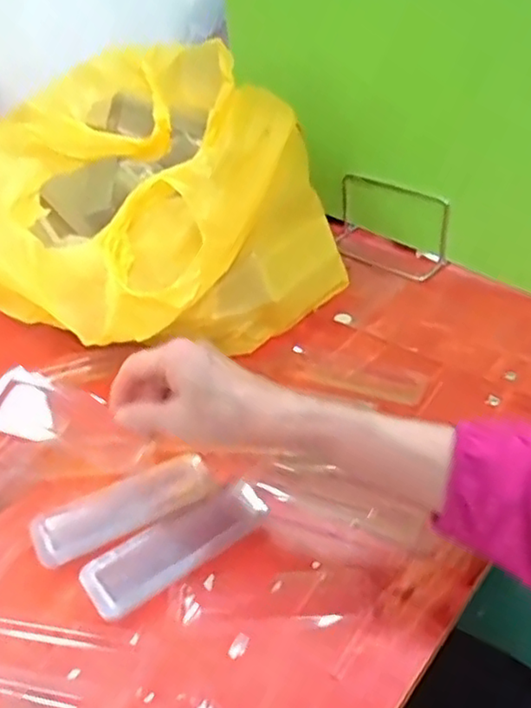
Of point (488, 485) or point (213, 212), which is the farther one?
point (213, 212)

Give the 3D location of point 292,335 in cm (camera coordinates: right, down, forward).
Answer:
(2.9, -1.9, 69.1)

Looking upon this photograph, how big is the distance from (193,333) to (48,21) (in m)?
1.03

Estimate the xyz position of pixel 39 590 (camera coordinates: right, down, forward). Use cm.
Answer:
(-16.1, 16.9, 46.5)

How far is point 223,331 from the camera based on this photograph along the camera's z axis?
652 mm

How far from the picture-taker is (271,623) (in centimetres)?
44.0

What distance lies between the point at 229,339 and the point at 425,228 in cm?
29.0

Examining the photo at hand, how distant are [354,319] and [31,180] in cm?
35.2

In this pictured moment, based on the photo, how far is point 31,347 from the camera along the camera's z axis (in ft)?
2.46

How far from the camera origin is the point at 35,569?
0.48m

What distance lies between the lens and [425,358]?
66.4 centimetres

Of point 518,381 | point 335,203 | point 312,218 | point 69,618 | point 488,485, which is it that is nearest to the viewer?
point 488,485

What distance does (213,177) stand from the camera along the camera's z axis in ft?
1.93

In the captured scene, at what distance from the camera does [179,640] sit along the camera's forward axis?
434 mm

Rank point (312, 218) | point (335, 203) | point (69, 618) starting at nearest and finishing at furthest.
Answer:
point (69, 618) < point (312, 218) < point (335, 203)

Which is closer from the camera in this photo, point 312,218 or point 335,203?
point 312,218

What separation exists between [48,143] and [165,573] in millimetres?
409

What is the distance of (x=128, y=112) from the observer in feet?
2.68

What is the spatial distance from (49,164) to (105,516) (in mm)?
330

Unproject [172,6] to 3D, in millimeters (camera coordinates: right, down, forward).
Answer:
(-174, -655, 1287)

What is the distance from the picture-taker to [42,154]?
626 mm

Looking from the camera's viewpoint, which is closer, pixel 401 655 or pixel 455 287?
pixel 401 655
